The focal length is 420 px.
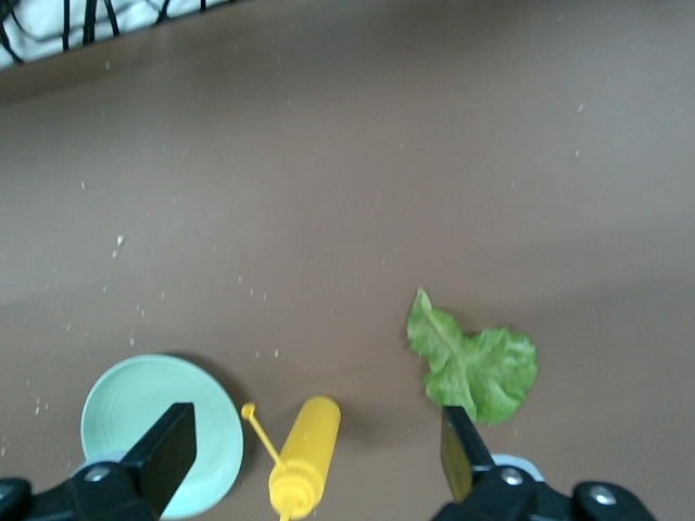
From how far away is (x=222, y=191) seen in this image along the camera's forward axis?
1.563 ft

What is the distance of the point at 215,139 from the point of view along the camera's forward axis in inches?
18.56

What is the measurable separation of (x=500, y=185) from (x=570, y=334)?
18.2 cm

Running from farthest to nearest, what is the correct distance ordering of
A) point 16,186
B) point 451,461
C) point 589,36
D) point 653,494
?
point 16,186 → point 653,494 → point 589,36 → point 451,461

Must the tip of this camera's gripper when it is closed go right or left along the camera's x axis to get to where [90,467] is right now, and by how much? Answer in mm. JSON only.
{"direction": "left", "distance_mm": 56}

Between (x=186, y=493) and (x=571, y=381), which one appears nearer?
(x=571, y=381)

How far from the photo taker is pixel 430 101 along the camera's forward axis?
0.446 metres

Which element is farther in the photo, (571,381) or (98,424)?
(98,424)

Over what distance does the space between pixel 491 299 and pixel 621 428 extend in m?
0.205

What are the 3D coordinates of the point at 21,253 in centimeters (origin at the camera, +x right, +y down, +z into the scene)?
(-40.0, -1.1, 50.6)

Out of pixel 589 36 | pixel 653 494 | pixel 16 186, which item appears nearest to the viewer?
pixel 589 36

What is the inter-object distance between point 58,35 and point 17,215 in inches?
8.49

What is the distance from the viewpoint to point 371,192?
0.461 m

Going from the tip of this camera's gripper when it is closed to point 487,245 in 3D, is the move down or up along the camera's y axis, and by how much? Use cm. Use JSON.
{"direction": "up", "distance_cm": 7.8}

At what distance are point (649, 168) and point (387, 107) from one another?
281 mm

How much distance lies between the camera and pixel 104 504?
9.4 centimetres

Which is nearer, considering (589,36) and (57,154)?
(589,36)

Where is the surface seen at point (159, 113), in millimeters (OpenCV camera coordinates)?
(-217, -170, 474)

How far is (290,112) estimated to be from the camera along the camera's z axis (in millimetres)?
461

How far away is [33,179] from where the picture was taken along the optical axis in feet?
1.627

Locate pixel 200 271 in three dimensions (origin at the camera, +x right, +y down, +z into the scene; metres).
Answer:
(-0.174, 0.011, 0.488)

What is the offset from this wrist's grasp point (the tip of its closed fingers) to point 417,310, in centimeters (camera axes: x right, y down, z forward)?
(8.5, -0.6, 30.2)

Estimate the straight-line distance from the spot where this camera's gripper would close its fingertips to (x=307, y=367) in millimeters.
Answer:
332

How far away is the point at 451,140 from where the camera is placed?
0.448 meters

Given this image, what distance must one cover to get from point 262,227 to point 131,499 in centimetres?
39.6

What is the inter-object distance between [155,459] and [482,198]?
1.335ft

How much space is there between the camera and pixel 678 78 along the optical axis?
1.386ft
